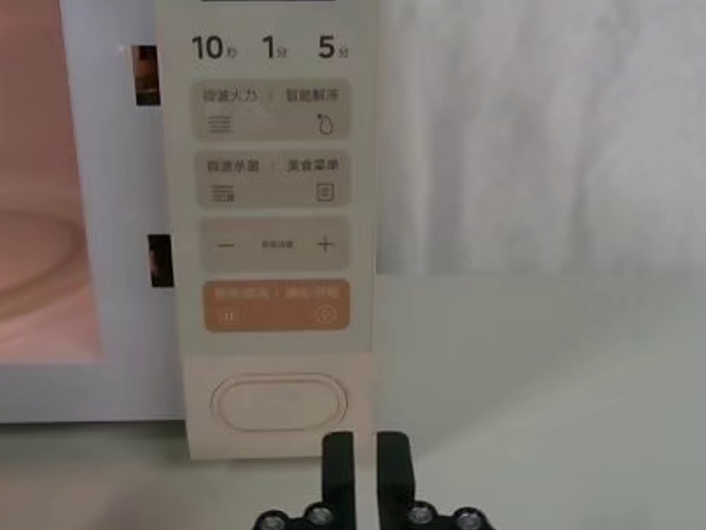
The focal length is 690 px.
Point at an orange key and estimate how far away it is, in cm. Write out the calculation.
Position in the image: (278, 305)
Opposite edges: (203, 305), (348, 305)
Size in the image = 348 - 203 = 145 px
Physical size ~ 5.8 cm
Distance = focal length * physical size / size in the image = 690 * 5.8 / 145 = 27.6 cm
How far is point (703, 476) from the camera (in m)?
0.314
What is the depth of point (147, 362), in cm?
28.8
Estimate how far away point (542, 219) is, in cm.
61.0
